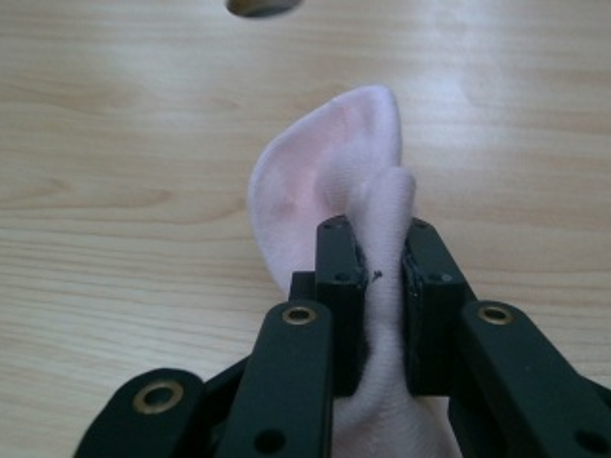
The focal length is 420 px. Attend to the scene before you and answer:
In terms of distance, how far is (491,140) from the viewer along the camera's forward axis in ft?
0.563

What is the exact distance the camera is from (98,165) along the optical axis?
0.189 metres

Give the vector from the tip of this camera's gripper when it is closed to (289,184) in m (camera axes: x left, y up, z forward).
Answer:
(0.023, 0.023, 0.024)

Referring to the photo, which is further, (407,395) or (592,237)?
(592,237)

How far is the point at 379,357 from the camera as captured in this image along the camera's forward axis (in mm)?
82

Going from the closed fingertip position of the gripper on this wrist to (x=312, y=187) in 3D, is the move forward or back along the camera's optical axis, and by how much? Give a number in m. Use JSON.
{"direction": "forward", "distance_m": 0.022}

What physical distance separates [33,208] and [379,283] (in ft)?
0.514

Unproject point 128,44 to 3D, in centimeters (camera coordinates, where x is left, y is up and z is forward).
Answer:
(10.1, 10.7, 24.7)

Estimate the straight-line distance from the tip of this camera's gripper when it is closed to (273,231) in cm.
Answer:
3.3

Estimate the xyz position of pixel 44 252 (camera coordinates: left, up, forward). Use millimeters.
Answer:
(98, -9, 163)

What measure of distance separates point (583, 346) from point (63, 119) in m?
0.239

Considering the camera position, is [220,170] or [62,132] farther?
[62,132]

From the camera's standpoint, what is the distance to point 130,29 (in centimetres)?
25.7

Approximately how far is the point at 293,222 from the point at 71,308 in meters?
0.084

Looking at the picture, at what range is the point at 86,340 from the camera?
14.0 centimetres

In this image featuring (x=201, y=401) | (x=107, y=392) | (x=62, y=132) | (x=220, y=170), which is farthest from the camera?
(x=62, y=132)

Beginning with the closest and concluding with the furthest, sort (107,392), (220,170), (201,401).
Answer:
(201,401) → (107,392) → (220,170)

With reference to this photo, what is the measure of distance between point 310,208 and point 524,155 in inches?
3.90

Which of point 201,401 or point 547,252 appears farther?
point 547,252

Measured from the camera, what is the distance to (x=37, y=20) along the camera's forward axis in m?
0.275

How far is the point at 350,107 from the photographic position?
0.144m

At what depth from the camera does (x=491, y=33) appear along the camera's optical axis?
0.218 metres

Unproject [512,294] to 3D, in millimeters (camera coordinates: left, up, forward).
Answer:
(-68, -22, 131)

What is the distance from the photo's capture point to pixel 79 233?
0.167 metres

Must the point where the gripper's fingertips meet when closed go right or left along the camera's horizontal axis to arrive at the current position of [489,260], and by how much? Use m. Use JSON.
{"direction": "right", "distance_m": 0.046}

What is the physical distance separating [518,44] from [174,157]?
18.4cm

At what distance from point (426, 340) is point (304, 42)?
199mm
